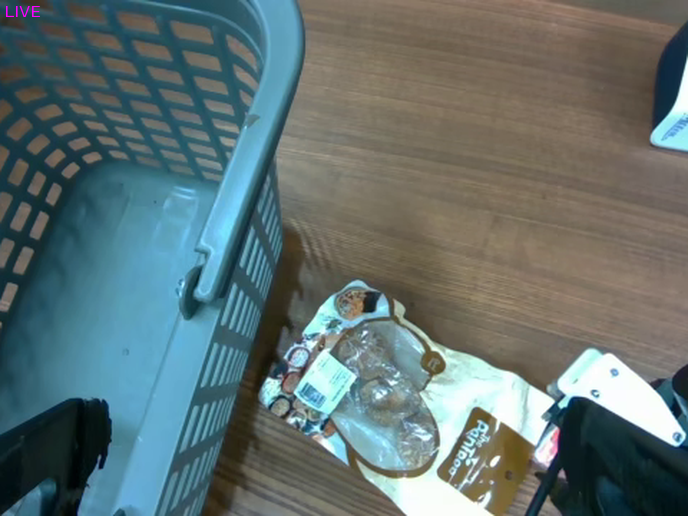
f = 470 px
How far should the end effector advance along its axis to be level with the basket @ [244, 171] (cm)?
11.8
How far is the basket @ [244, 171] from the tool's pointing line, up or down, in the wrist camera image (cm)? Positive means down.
-2.0
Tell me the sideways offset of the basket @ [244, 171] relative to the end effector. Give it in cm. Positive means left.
3.4
